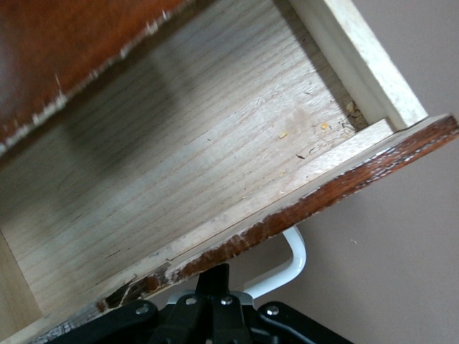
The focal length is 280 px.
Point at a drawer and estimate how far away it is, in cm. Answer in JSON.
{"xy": [257, 111], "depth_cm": 18.5}
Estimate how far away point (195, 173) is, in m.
0.20
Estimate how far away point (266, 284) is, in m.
0.28
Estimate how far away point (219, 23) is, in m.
0.19
